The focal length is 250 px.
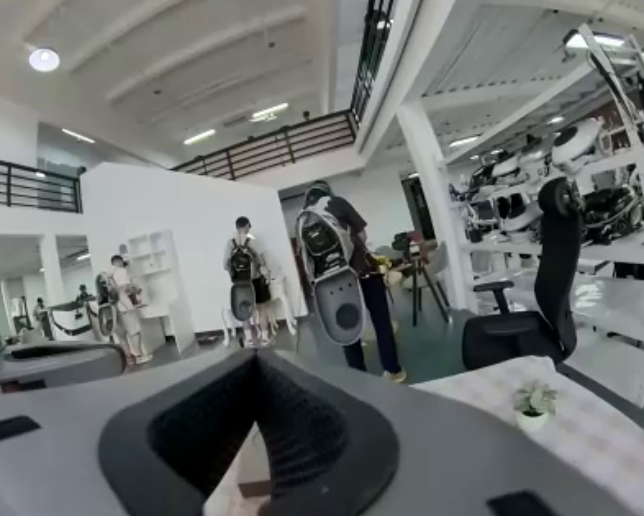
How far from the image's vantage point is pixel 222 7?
3.129 metres

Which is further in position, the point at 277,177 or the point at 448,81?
the point at 277,177

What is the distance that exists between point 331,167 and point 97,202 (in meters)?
4.539

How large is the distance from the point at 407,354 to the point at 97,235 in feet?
16.112

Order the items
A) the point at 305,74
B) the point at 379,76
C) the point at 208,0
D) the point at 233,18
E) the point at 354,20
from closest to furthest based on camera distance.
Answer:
the point at 379,76 → the point at 208,0 → the point at 233,18 → the point at 354,20 → the point at 305,74

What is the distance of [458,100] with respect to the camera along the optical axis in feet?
9.500

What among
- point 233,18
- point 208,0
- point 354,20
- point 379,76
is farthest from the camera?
point 354,20

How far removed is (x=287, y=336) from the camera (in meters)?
3.131

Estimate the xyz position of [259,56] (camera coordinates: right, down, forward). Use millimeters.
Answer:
(-1270, -4862, 4733)

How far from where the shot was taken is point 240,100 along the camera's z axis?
19.782 ft

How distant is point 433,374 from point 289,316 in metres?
1.964

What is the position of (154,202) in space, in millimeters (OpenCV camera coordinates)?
(-2612, -855, 3264)

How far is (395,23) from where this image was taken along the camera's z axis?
1.611 metres

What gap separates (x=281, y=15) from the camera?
12.456 feet

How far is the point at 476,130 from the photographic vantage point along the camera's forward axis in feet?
15.198

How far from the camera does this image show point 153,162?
19.194 feet

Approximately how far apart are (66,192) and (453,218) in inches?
253.84

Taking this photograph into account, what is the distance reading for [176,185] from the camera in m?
3.278

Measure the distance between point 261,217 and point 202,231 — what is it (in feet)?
3.059

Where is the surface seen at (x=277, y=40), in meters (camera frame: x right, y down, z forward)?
(-0.760, -5.019, 4.442)

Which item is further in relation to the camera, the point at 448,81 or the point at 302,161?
the point at 302,161

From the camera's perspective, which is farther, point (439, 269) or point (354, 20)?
point (354, 20)

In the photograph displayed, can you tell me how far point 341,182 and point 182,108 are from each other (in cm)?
489.9
